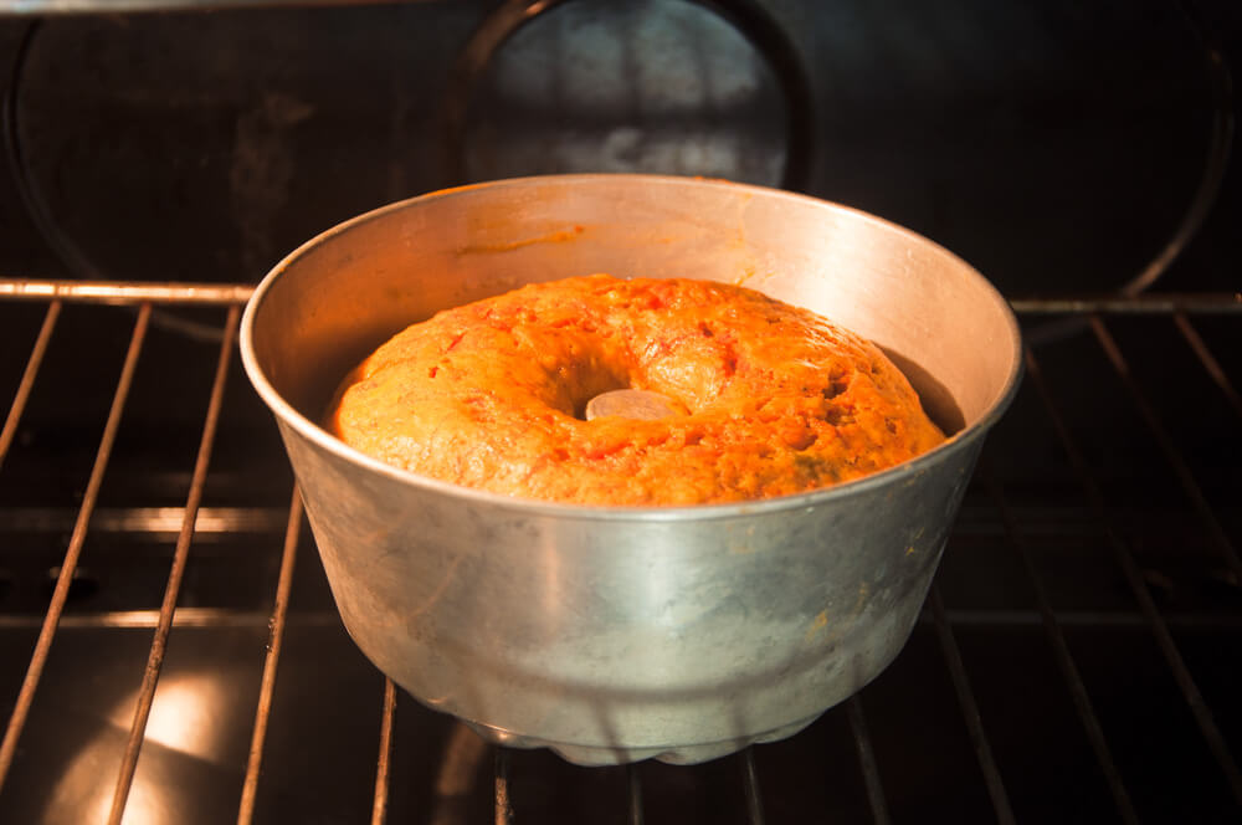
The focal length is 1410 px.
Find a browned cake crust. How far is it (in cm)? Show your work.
Pixel: (637, 339)
Edge pixels: (344, 389), (915, 399)
Apparent size = sqrt((915 - 344)^2 + (399 - 389)^2) = 571 px
Physical size: about 19.7 cm
Distance from the camera = focal length * physical size / apparent size = 1410 * 19.7 / 571 = 48.6 cm
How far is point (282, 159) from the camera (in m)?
0.652
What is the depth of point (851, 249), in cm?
55.6
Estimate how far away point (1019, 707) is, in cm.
63.8
